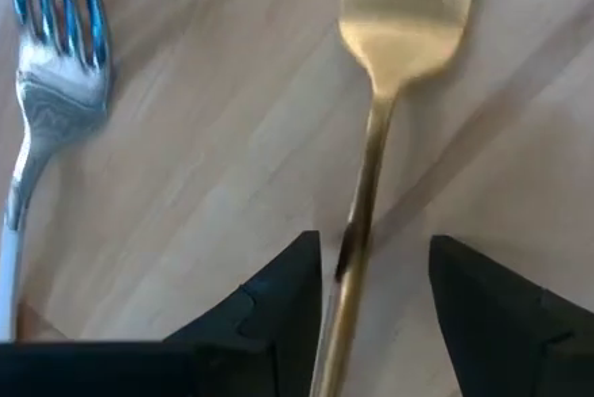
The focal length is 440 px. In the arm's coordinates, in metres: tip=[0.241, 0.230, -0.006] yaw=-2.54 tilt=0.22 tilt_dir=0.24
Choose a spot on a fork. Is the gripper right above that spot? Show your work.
Fork: pixel (65, 61)
Spot straight below the gripper: (379, 248)
Error right in the picture ≈ -0.079 m
Error up in the picture ≈ 0.047 m
Picture right, in the arm's axes = (cos(yaw), sin(yaw)) = (cos(-2.54), sin(-2.54)) = (-0.824, -0.566)
Picture up, in the arm's axes = (-sin(yaw), cos(yaw)) = (0.566, -0.824)
Move = error right × picture right + error up × picture up = -0.079 × (-0.824, -0.566) + 0.047 × (0.566, -0.824) = (0.092, 0.006) m
Target = tip + move = (0.241, 0.230) + (0.092, 0.006) = (0.333, 0.236) m
Length of the move = √(0.092² + 0.006²) = 0.092 m
Lined up (within 0.02 m)? 0.092 ≥ 0.02, so no
